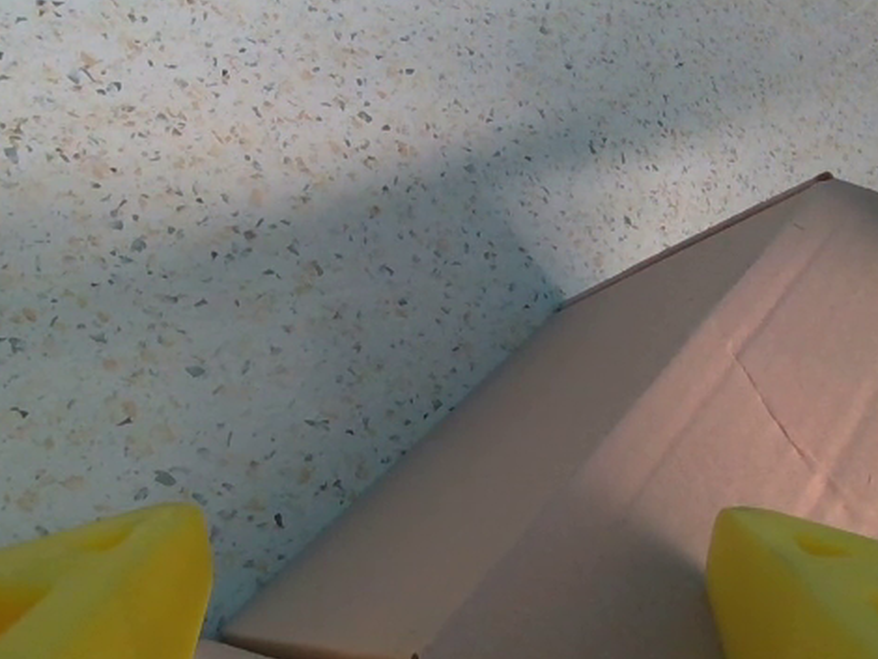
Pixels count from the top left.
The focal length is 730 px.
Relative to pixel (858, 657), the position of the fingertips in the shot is higher.
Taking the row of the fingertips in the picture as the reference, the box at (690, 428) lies above it.
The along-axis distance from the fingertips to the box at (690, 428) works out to 0.02 m.
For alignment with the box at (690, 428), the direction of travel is right.
